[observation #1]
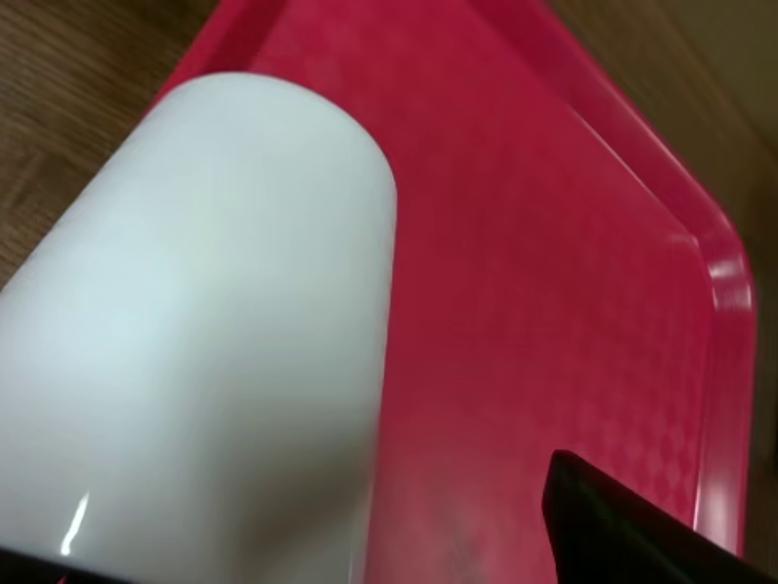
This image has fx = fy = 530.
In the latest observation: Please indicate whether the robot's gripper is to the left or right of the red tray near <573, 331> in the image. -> left
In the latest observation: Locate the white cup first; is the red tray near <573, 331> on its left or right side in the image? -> right
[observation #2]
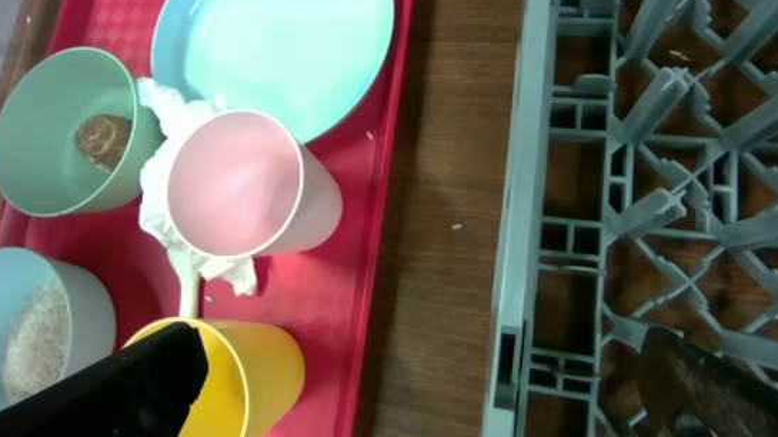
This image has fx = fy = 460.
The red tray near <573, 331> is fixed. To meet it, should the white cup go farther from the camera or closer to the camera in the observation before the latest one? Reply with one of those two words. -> farther
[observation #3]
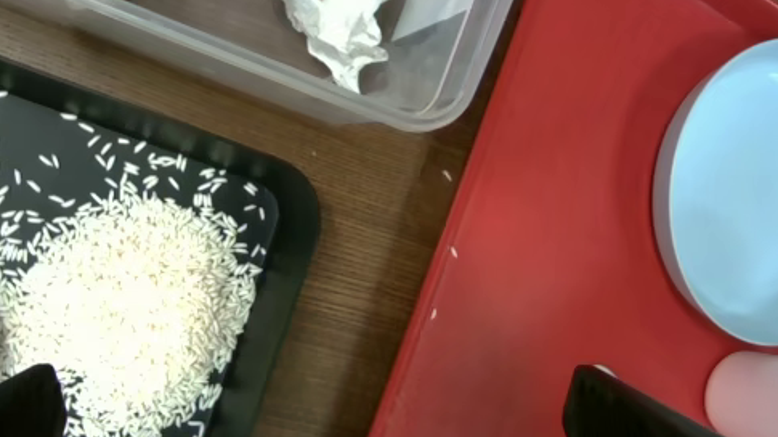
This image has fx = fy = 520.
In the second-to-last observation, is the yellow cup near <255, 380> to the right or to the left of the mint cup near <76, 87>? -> right
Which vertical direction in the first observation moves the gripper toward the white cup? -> up
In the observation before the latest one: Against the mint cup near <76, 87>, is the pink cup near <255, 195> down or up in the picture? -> down
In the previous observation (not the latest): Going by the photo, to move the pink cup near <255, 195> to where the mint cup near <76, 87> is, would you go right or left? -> left
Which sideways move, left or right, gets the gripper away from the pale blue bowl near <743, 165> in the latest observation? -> left
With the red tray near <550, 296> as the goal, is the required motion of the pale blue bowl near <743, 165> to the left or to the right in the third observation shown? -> left
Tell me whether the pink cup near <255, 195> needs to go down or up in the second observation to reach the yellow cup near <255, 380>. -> down
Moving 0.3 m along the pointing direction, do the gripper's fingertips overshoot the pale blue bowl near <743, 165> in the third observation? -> Yes
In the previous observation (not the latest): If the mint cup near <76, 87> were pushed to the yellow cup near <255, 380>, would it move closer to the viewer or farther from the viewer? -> closer
